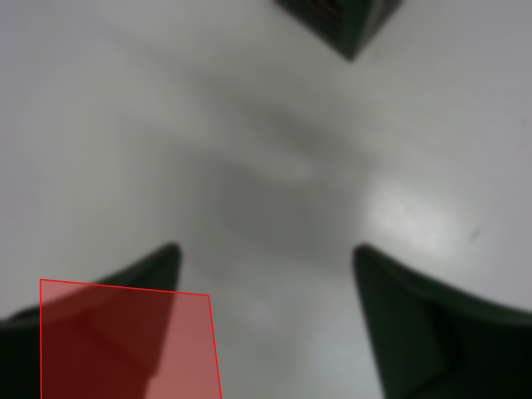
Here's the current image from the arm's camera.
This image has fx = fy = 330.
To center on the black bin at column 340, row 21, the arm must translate right.
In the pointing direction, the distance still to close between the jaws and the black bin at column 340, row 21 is 3.9 inches.
